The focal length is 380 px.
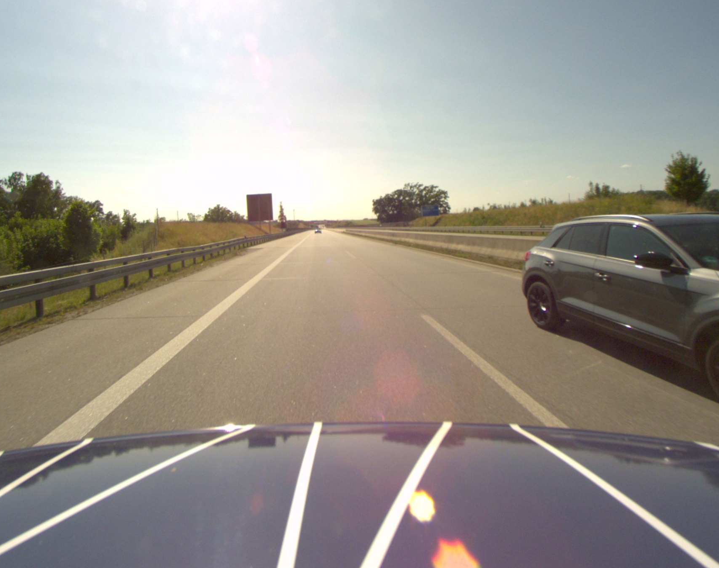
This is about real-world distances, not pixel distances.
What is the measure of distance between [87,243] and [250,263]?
45.1 feet

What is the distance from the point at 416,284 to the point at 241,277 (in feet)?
19.7

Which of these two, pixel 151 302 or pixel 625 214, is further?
pixel 625 214

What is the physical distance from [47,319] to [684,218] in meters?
38.8

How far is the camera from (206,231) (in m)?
35.6

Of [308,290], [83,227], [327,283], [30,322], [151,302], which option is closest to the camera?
[30,322]

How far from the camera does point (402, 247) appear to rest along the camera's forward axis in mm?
28655

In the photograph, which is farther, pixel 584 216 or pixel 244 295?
pixel 584 216

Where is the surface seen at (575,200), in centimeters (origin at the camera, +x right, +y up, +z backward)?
(2315, 931, -4369)

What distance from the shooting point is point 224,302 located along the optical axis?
8.64 meters

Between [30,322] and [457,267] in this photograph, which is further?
[457,267]

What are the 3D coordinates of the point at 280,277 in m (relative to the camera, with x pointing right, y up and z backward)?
(-2.71, 0.21, -12.60)

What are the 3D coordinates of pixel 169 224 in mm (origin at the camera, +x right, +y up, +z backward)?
(-16237, 4926, -30405)

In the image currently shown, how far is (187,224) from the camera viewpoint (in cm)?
3331

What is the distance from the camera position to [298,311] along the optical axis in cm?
765

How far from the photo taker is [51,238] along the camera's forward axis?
38023mm

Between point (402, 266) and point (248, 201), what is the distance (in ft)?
215

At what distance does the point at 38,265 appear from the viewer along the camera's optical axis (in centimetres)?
3683

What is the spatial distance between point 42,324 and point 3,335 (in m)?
0.65

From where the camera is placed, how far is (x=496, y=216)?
57.5m

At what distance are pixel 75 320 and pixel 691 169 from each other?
44.1 m

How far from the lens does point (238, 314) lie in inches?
296

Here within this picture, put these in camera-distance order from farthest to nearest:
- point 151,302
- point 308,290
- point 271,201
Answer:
1. point 271,201
2. point 308,290
3. point 151,302
